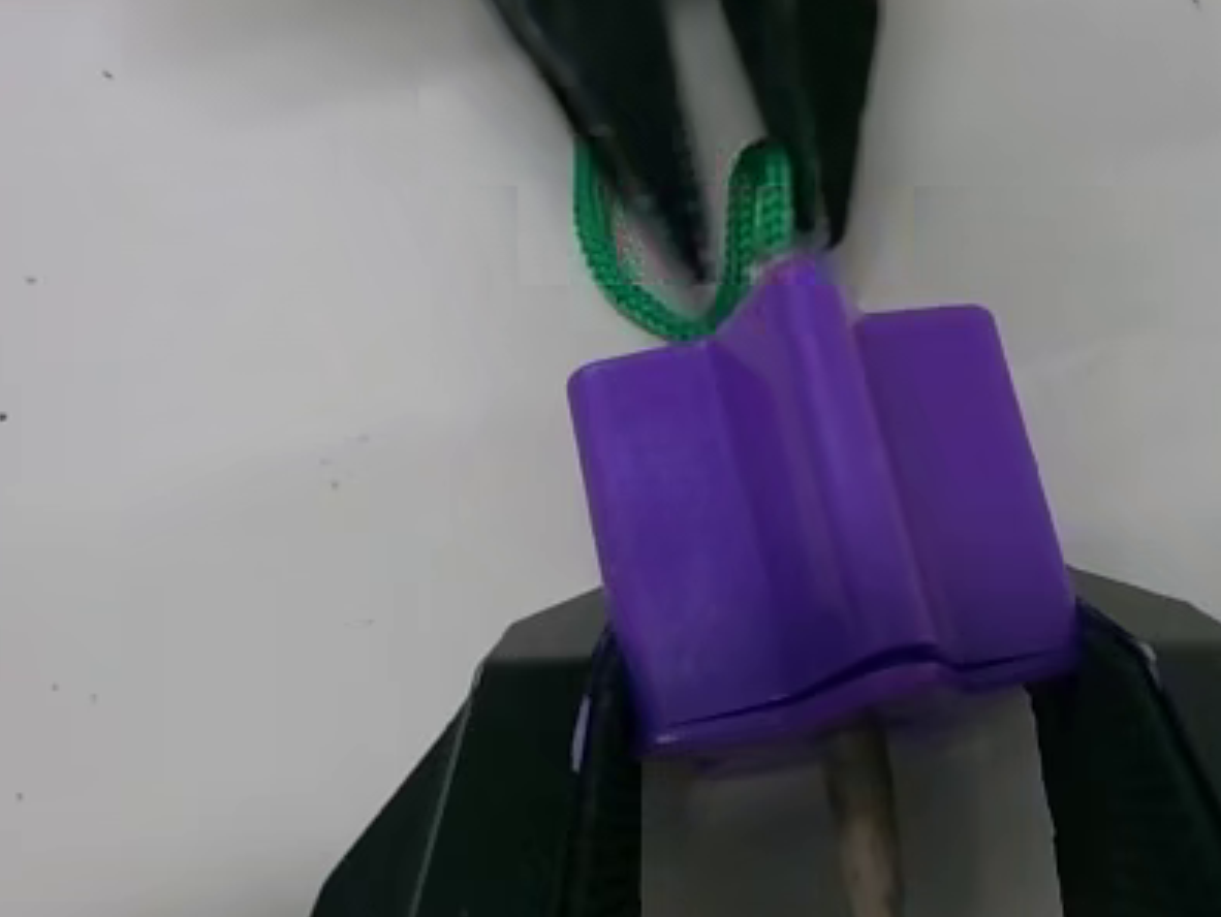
- true width of the purple star-sided plastic block: 3.1cm
- camera range to the purple star-sided plastic block: 7.6cm
